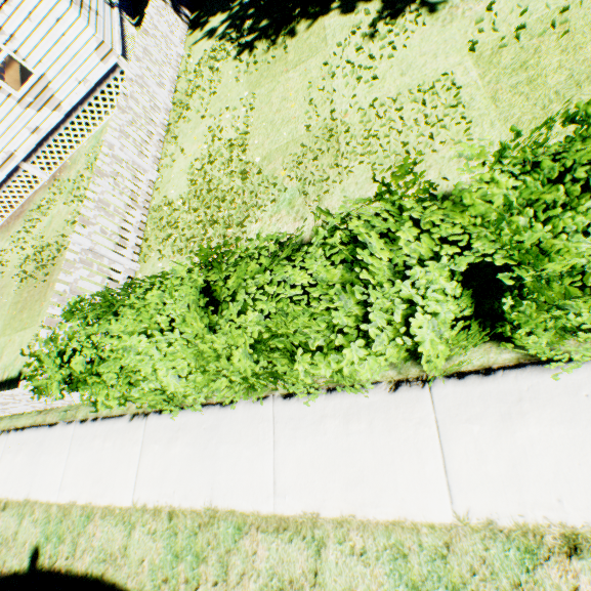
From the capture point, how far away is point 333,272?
2.28 meters

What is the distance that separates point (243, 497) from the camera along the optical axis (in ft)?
12.1

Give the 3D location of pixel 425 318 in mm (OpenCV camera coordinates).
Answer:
(741, 126, 1850)

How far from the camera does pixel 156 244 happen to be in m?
6.65

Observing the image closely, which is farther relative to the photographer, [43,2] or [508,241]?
[43,2]

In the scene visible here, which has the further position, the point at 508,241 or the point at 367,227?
the point at 367,227

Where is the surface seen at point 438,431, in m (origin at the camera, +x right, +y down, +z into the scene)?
(1.30, 1.23, 2.97)

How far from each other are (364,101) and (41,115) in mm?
10856

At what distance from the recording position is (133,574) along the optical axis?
4.05 m

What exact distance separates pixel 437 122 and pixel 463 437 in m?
3.86

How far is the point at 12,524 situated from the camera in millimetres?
5549

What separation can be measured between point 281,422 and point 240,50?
8738 mm

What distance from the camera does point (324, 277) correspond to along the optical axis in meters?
2.32

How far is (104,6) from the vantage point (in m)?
11.5

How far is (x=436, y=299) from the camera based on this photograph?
1.93 meters

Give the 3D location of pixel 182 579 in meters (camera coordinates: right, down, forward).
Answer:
(-1.24, 3.12, 3.71)

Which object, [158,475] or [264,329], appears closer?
[264,329]

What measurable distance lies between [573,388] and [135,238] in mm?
7176

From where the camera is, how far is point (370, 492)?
3.08 m

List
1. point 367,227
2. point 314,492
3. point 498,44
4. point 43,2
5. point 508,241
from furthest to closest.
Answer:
point 43,2
point 498,44
point 314,492
point 367,227
point 508,241

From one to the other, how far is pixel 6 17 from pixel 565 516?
14.4 meters

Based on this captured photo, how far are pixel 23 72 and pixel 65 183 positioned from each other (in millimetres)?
3341

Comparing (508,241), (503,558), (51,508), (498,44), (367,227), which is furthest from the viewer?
(51,508)
